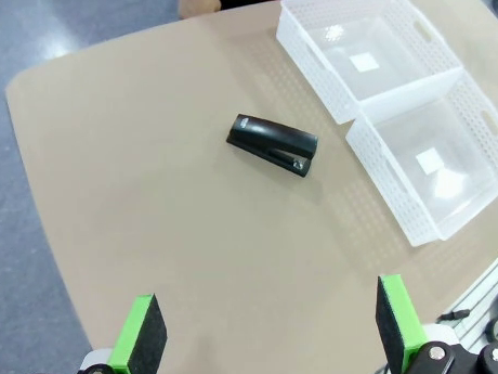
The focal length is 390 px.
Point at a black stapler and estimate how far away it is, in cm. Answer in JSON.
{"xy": [286, 146], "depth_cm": 49.6}
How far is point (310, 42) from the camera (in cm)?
54.5
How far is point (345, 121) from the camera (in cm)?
58.5
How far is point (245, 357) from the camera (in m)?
0.426
